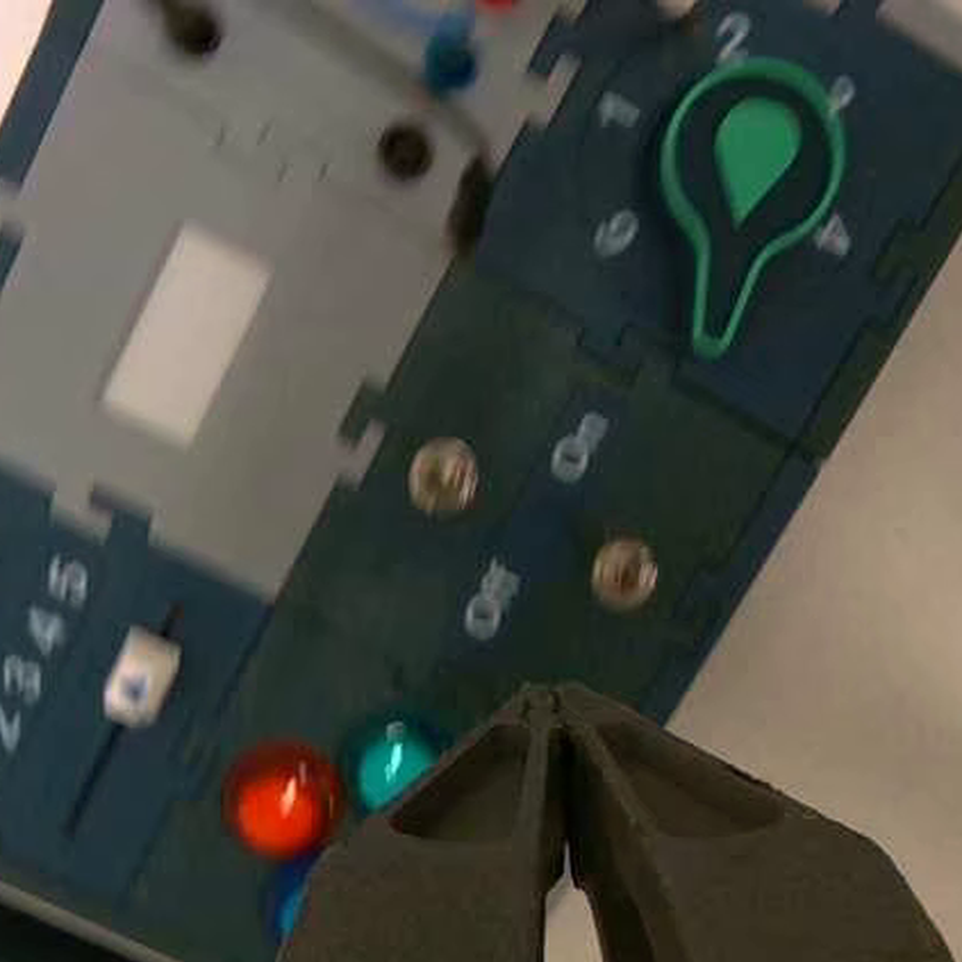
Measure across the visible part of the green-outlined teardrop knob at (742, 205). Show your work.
Real size ≈ 3.8 cm
Endpoints: (676, 219), (837, 187)
Size in pixels = √((837 − 676)² + (219 − 187)²) = 164 px
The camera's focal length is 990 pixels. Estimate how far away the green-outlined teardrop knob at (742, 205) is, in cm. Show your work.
Depth = focal length × real size ÷ size in pixels = 990 × 3.8 ÷ 164 = 22.9 cm
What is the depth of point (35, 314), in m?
0.242
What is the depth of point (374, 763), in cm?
26.4
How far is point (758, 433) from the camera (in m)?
0.255
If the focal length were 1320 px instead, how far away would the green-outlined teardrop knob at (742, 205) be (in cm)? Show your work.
Depth = focal length × real size ÷ size in pixels = 1320 × 3.8 ÷ 164 = 30.6 cm
